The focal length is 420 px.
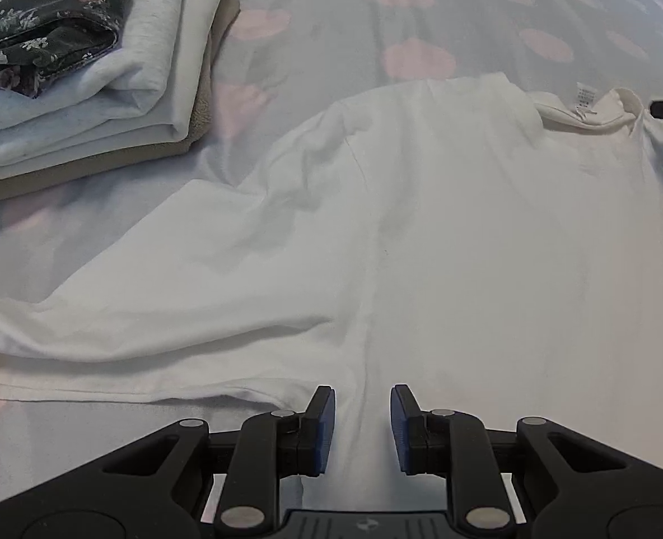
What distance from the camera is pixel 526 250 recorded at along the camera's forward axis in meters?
0.248

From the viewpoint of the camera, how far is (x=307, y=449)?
3.65 inches

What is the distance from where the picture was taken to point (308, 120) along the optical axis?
294mm

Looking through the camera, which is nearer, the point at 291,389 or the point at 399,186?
the point at 291,389

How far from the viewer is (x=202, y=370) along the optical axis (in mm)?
218

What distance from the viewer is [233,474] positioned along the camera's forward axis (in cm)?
7.2

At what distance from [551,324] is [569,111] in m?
0.221

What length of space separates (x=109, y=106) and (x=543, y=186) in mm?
301

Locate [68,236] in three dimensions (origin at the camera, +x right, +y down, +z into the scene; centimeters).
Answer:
(-19.2, -2.7, 26.0)

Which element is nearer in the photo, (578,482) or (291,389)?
(578,482)

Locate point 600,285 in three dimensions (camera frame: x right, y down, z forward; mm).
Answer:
(179, 8, 237)

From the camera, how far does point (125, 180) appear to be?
0.279 m

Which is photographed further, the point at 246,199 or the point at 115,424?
the point at 246,199

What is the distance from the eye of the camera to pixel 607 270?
0.243 meters

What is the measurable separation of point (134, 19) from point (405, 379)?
0.278 m

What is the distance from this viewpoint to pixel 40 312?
0.233m

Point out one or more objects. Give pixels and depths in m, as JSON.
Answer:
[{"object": "white T-shirt", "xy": [419, 236], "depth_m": 0.250}, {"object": "bed", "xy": [341, 7], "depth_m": 0.400}]

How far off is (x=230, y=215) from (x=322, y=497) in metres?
0.174
